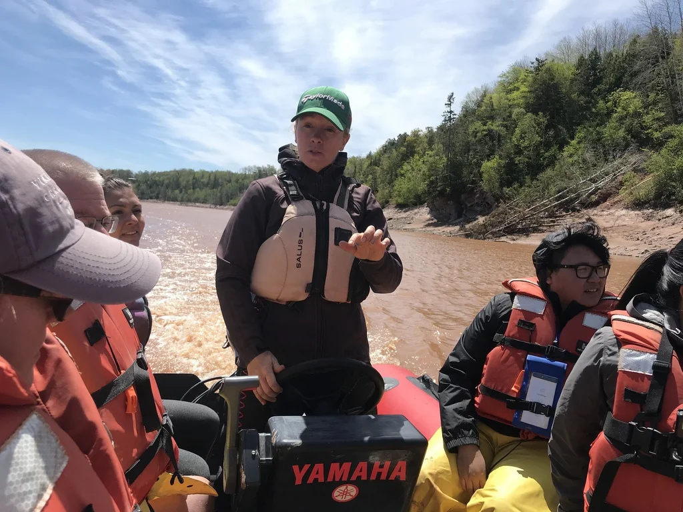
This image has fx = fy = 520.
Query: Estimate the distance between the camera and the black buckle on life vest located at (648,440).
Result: 90.5 centimeters
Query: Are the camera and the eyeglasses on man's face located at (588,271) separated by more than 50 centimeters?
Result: Yes
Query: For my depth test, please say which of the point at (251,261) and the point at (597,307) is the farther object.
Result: The point at (597,307)
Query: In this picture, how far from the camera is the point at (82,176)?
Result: 101.6 centimeters
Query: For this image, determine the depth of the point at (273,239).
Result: 110.0 centimeters
